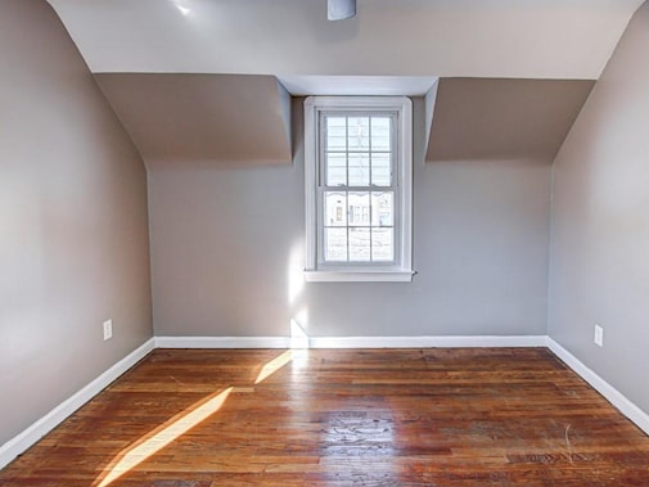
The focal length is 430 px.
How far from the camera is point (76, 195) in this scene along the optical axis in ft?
8.49

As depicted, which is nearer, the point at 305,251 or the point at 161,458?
the point at 161,458

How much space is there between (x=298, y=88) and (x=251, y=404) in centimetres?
219

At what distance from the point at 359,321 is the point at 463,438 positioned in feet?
4.90

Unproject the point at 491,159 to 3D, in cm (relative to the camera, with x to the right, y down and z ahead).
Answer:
(132, -66, 334)

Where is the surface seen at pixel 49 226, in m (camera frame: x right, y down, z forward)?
(-1.47, -0.09, 2.35)

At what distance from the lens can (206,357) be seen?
339 centimetres

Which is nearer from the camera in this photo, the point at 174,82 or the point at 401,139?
the point at 174,82

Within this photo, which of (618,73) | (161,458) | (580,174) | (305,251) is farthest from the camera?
(305,251)

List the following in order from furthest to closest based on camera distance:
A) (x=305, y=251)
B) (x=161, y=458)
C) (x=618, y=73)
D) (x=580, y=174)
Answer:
(x=305, y=251) > (x=580, y=174) > (x=618, y=73) > (x=161, y=458)

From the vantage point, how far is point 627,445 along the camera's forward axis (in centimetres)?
206

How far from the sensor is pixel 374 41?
255cm

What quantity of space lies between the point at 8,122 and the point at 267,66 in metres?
1.41

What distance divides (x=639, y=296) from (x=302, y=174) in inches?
94.2

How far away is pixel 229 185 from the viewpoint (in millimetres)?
3502

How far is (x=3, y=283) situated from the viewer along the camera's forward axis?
6.67ft

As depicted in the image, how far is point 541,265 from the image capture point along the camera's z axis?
346 cm

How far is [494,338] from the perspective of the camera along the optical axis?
3.50 m

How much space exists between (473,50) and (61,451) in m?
3.13

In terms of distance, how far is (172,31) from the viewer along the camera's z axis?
8.21 ft

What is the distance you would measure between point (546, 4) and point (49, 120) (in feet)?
9.00

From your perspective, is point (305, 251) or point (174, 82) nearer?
point (174, 82)

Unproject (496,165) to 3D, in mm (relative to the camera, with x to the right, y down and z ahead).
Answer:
(1368, -621, 3365)
